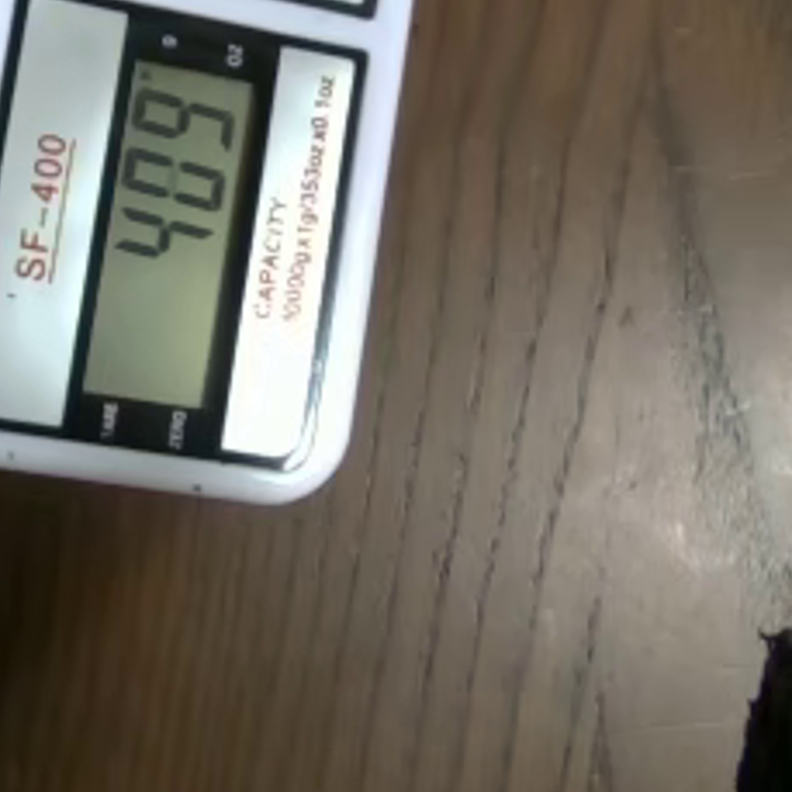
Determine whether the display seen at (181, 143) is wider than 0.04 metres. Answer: No
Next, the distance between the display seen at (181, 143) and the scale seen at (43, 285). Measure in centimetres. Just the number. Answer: 3.1
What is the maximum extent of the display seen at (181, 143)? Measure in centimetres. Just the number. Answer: 5.1
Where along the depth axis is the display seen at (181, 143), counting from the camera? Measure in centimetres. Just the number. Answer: 17.5
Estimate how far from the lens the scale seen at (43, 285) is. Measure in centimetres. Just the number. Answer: 17.0
